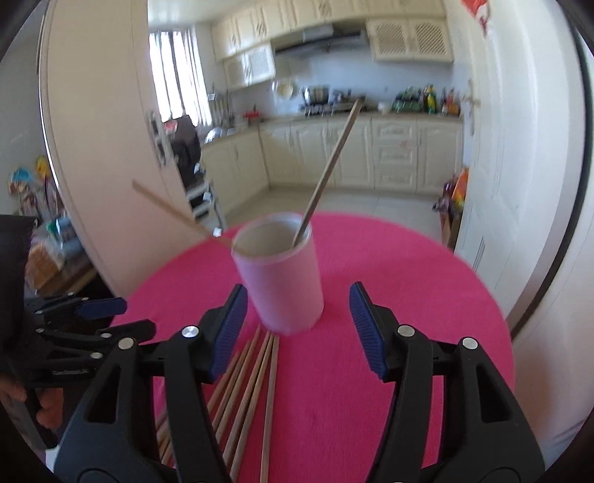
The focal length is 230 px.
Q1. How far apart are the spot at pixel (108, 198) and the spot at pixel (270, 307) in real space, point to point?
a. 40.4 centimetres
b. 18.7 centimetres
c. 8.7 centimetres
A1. a. 40.4 centimetres

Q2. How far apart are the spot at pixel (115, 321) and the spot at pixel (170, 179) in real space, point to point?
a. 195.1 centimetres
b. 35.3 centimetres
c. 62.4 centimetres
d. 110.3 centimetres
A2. b. 35.3 centimetres

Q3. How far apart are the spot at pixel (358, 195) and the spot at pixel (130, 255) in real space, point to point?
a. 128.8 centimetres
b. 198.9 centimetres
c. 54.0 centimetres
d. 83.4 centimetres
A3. b. 198.9 centimetres

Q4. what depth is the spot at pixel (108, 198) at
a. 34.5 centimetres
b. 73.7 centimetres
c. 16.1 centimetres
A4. a. 34.5 centimetres

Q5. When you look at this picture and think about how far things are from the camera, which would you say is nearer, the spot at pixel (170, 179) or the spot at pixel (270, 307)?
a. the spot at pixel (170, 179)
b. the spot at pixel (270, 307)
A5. b. the spot at pixel (270, 307)

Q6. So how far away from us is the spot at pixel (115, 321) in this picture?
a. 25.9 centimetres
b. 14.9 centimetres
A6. a. 25.9 centimetres

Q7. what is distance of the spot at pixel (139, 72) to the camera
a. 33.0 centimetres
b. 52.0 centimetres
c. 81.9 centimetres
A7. a. 33.0 centimetres

